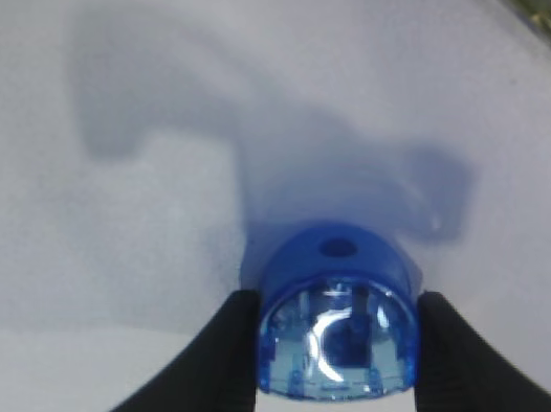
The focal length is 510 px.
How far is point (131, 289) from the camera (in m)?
0.120
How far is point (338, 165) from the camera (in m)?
0.107
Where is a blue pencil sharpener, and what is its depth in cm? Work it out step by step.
Position in the image: (339, 336)
Edges: (338, 225), (338, 401)
Apparent size = 401 - 225 = 176 px
True size ~ 3.6 cm
Depth = focal length * true size / apparent size = 510 * 3.6 / 176 = 10.4 cm
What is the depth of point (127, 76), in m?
0.096
